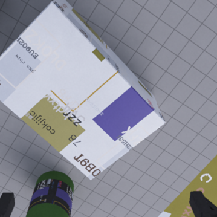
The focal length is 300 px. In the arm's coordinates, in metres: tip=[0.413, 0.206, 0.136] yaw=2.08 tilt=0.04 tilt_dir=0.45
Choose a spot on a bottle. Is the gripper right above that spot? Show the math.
Bottle: at (52, 196)
Going straight down, the gripper lands at: (101, 121)
Error right in the image: about -0.049 m
Error up in the image: about -0.094 m
Image right, in the arm's axes = (cos(yaw), sin(yaw)) = (cos(2.08), sin(2.08)) = (-0.487, 0.873)
Image up, in the arm's axes = (-sin(yaw), cos(yaw)) = (-0.873, -0.487)
Move = error right * image right + error up * image up = -0.049 * (-0.487, 0.873) + (-0.094) * (-0.873, -0.487) = (0.106, 0.003) m
Target = tip + move = (0.413, 0.206) + (0.106, 0.003) = (0.519, 0.209) m
Length of the move = sqrt(0.106^2 + 0.003^2) = 0.106 m
Lined up (within 0.02 m)? 0.106 >= 0.02, so no
